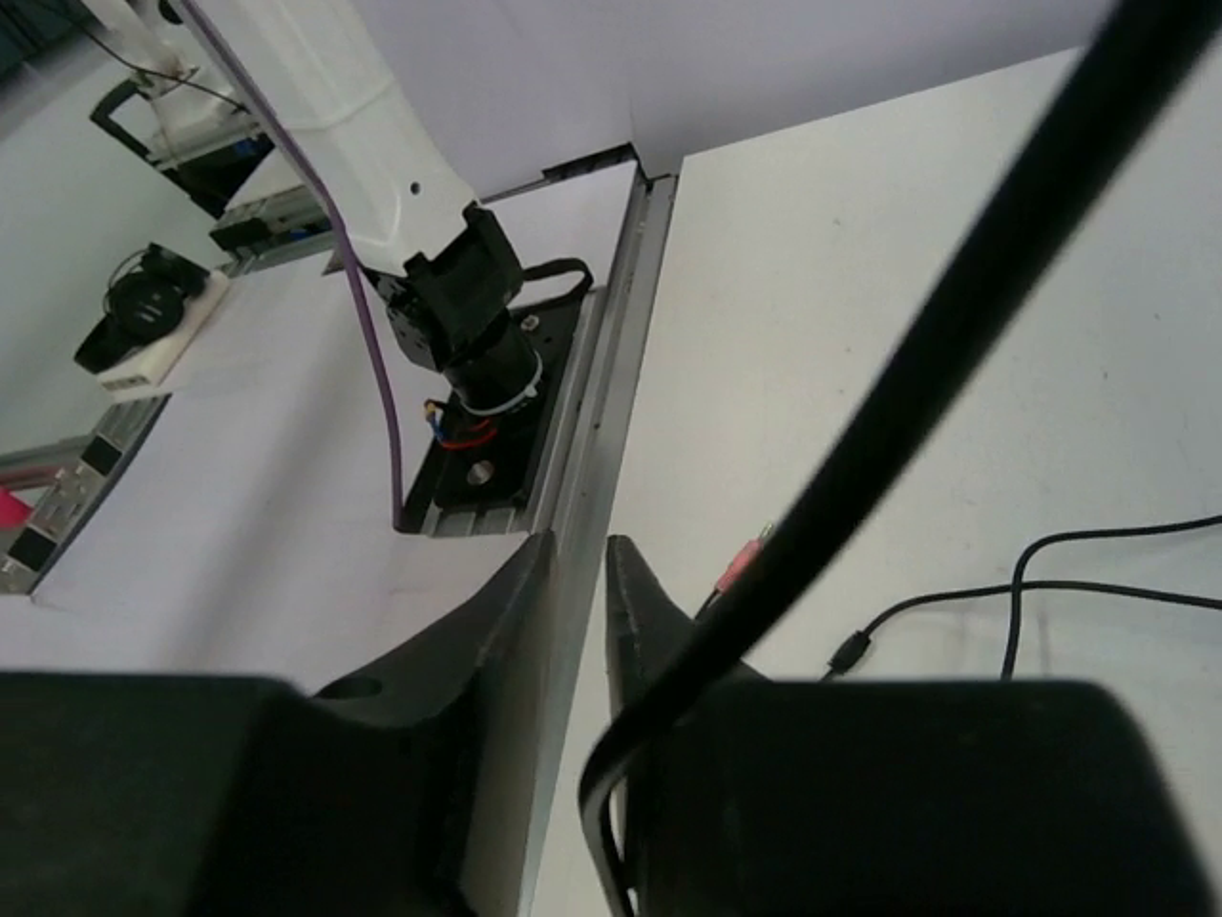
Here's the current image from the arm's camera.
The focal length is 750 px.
Query: Can u tell how long the headphones at (155,281) is
(in centimetres)
Result: 15.7 centimetres
Query: How far away from the viewer does the headphones at (155,281) sit (centimetres)?
Result: 80.0 centimetres
